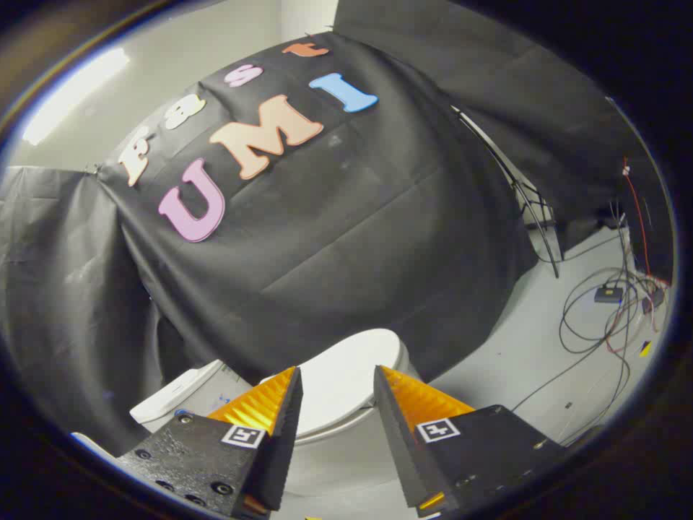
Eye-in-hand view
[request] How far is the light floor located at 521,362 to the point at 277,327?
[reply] 78.9 centimeters.
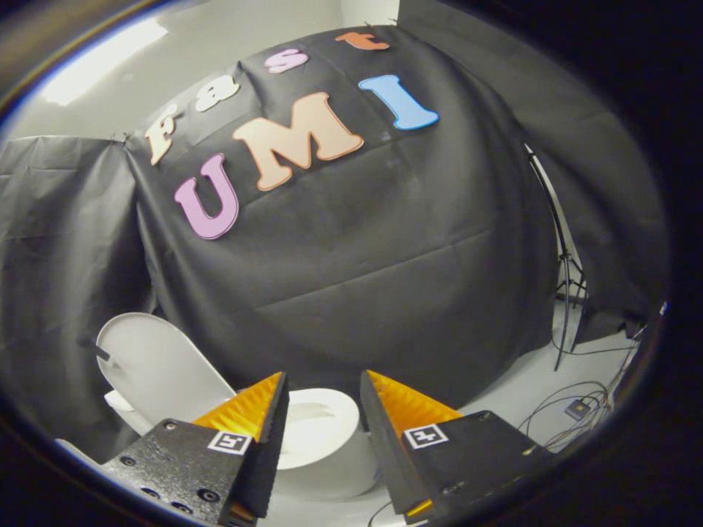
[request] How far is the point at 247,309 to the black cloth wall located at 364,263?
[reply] 41.0 centimeters.
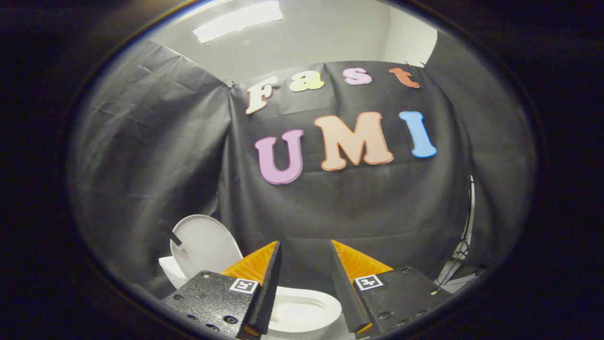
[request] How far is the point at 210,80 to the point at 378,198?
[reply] 152.3 centimeters.
